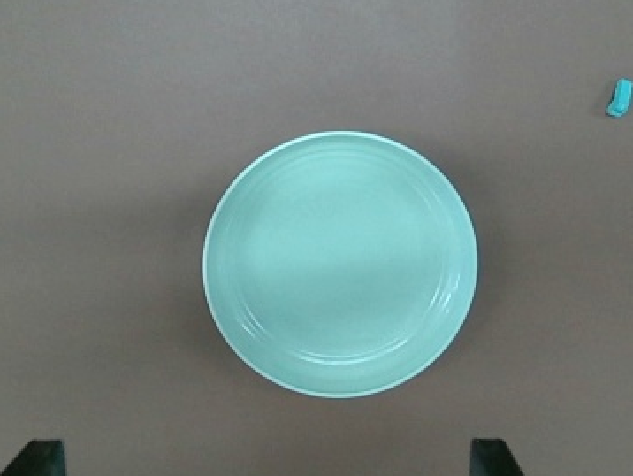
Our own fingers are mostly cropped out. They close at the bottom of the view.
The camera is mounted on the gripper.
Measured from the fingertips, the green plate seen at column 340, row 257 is three hundred forty-seven millimetres away.
